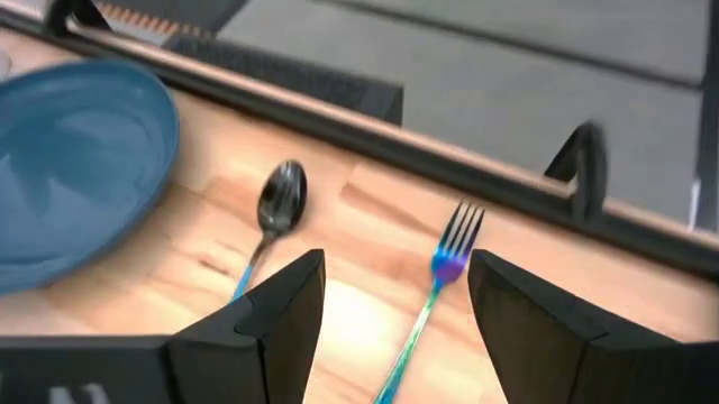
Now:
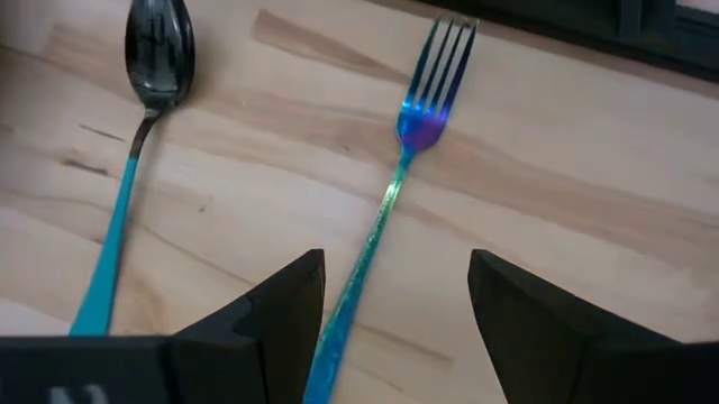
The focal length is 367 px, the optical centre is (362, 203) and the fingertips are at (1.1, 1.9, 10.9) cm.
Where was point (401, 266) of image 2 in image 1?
[430, 366]
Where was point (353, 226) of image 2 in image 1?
[396, 332]
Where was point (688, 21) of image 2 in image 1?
[613, 219]
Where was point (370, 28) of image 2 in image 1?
[416, 201]
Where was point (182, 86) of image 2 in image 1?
[293, 224]
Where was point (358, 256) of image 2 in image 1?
[400, 355]
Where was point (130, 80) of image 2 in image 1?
[258, 215]
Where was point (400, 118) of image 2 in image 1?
[433, 260]
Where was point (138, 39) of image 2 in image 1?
[274, 192]
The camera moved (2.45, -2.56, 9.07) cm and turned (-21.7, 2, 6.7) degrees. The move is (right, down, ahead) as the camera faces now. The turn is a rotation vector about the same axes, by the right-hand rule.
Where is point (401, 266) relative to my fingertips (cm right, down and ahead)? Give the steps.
Same point in image 1: (430, 366)
Lens distortion: small
Corrected for the turn = (430, 366) rotated by (21.7, -2, -6.7) degrees = (421, 210)
Shift in y = 210 - 266 = -56 px
Pixels from centre = 210 - 203 = 7 px
Depth = (focal length * move down - pixels from centre * move ahead) / shift = (367 * (-2.56) - 7 * 9.07) / (-56) = (-939.52 - 63.49) / (-56) = -1003.01 / (-56) = 17.9 cm
Right of the camera = (x - centre x) * depth / focal length = (401 - 362) * 17.9 / 367 = 1.9 cm
Down from the camera = (y - centre y) * depth / focal length = (266 - 203) * 17.9 / 367 = 3.1 cm
Offset = (right, down, depth) - fingertips = (1.9, 3.1, 17.9) - (1.1, 1.9, 10.9) = (0.8, 1.2, 7.0) cm
Is that point where the fingertips would close? no
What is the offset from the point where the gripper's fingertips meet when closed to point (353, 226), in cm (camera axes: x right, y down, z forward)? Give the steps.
Same point in image 1: (396, 332)
Lens distortion: small
Corrected for the turn = (396, 332) rotated by (21.7, -2, -6.7) degrees = (388, 184)
Shift in y = 184 - 226 = -42 px
Pixels from centre = 184 - 203 = -19 px
Depth = (focal length * move down - pixels from centre * move ahead) / shift = (367 * (-2.56) - (-19) * 9.07) / (-42) = (-939.52 - (-172.33)) / (-42) = -767.19 / (-42) = 18.3 cm
Right of the camera = (x - centre x) * depth / focal length = (353 - 362) * 18.3 / 367 = -0.4 cm
Down from the camera = (y - centre y) * depth / focal length = (226 - 203) * 18.3 / 367 = 1.1 cm
Offset = (right, down, depth) - fingertips = (-0.4, 1.1, 18.3) - (1.1, 1.9, 10.9) = (-1.5, -0.8, 7.4) cm
Is that point where the fingertips would close? no
